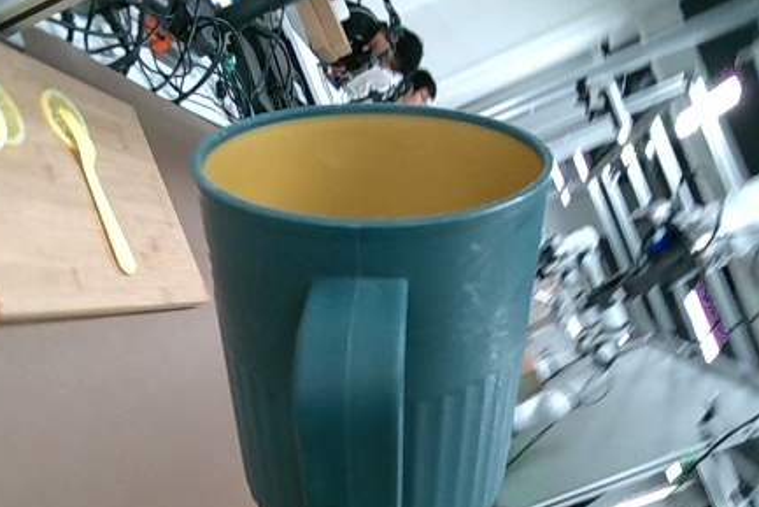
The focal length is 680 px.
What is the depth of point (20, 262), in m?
0.47
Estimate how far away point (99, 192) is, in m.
0.61
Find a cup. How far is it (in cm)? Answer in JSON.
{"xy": [374, 228], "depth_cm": 11.6}
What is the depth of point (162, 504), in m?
0.56
